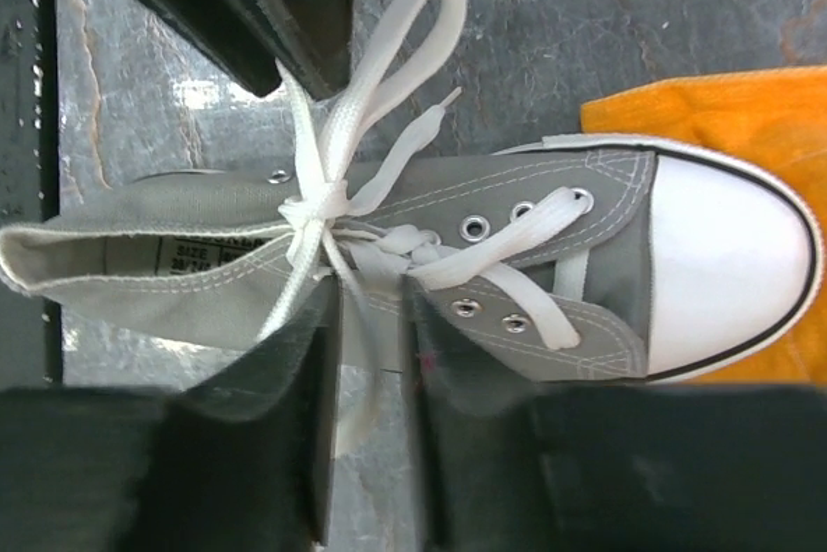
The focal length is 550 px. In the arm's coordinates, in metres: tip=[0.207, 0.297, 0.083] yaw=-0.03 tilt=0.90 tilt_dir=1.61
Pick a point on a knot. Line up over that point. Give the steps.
Knot: pixel (326, 203)
Spot straight below the gripper: (370, 293)
Gap right in the picture ~ -0.010 m
Gap up in the picture ~ 0.024 m
Picture right, in the arm's axes = (cos(yaw), sin(yaw)) = (cos(-0.03), sin(-0.03)) = (1.000, -0.030)
Picture up, in the arm's axes = (-sin(yaw), cos(yaw)) = (0.030, 1.000)
Move = gap right * picture right + gap up * picture up = -0.010 * (1.000, -0.030) + 0.024 * (0.030, 1.000) = (-0.009, 0.024) m
Goal = tip + move = (0.207, 0.297) + (-0.009, 0.024) = (0.198, 0.321) m
Length of the move = sqrt((-0.009)**2 + 0.024**2) = 0.026 m
Already lined up (within 0.02 m)? 0.026 >= 0.02, so no
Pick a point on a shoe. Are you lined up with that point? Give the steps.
Shoe: pixel (590, 257)
Spot straight below the gripper: (370, 293)
Gap right in the picture ~ 0.066 m
Gap up in the picture ~ 0.009 m
Picture right, in the arm's axes = (cos(yaw), sin(yaw)) = (cos(-0.03), sin(-0.03)) = (1.000, -0.030)
Picture up, in the arm's axes = (-sin(yaw), cos(yaw)) = (0.030, 1.000)
Move = gap right * picture right + gap up * picture up = 0.066 * (1.000, -0.030) + 0.009 * (0.030, 1.000) = (0.066, 0.007) m
Goal = tip + move = (0.207, 0.297) + (0.066, 0.007) = (0.273, 0.304) m
Length of the move = sqrt(0.066**2 + 0.007**2) = 0.066 m
Lined up (within 0.02 m)? 0.066 >= 0.02, so no
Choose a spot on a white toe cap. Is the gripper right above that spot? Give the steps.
White toe cap: pixel (729, 243)
Spot straight below the gripper: (370, 293)
Gap right in the picture ~ 0.107 m
Gap up in the picture ~ 0.013 m
Picture right, in the arm's axes = (cos(yaw), sin(yaw)) = (cos(-0.03), sin(-0.03)) = (1.000, -0.030)
Picture up, in the arm's axes = (-sin(yaw), cos(yaw)) = (0.030, 1.000)
Move = gap right * picture right + gap up * picture up = 0.107 * (1.000, -0.030) + 0.013 * (0.030, 1.000) = (0.107, 0.010) m
Goal = tip + move = (0.207, 0.297) + (0.107, 0.010) = (0.314, 0.307) m
Length of the move = sqrt(0.107**2 + 0.010**2) = 0.107 m
Lined up (within 0.02 m)? 0.107 >= 0.02, so no
